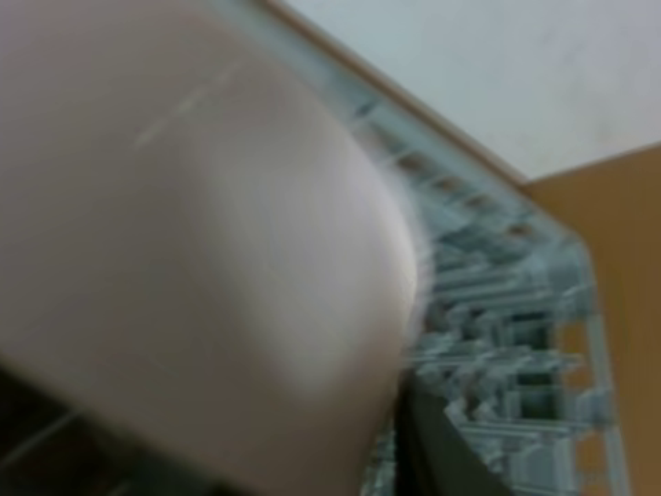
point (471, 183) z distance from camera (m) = 0.308
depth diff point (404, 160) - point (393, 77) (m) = -0.137
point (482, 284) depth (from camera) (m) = 0.409
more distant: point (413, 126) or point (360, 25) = point (360, 25)
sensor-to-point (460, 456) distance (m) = 0.064
